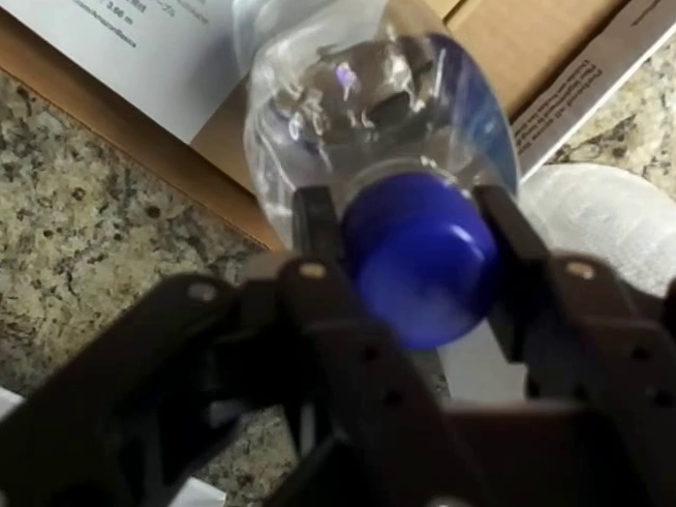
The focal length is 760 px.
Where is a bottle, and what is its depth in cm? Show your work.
Location: (377, 124)
Endpoints: (265, 211), (498, 105)
Size in pixels = sqrt((498 - 265)^2 + (211 - 105)^2) = 256 px
Physical size: about 6.4 cm
Depth = focal length * physical size / size in pixels = 760 * 6.4 / 256 = 19.0 cm
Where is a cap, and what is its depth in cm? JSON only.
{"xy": [419, 246], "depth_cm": 13.8}
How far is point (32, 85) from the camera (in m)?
0.304
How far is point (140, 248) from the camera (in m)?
0.379
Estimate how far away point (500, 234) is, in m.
0.147
